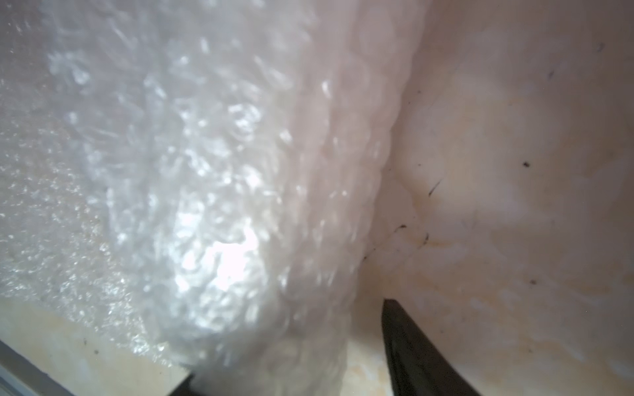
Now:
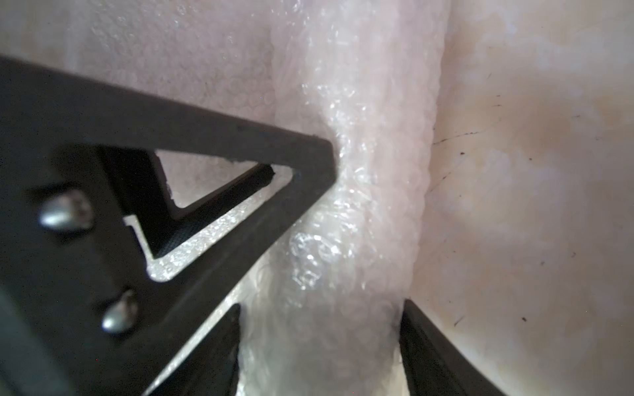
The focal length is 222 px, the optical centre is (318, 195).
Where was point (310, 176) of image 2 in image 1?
moved
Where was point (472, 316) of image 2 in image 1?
[443, 174]
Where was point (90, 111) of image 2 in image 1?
moved
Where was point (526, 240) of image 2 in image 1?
[510, 42]
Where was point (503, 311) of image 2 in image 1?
[485, 155]
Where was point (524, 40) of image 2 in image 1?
out of view
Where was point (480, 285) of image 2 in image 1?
[451, 127]
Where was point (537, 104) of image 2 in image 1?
out of view
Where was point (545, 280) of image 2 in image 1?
[541, 96]
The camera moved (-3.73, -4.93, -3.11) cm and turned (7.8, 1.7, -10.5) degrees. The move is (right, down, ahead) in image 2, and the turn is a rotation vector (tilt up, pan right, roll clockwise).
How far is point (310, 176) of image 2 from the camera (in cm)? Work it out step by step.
In image 1: it moved, so can't triangulate
Depth by eye ~ 7.3 cm
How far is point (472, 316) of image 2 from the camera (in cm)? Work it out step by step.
In image 1: (443, 174)
Lens distortion: small, but non-square pixels can throw off triangulation
Depth by eye ~ 12.2 cm
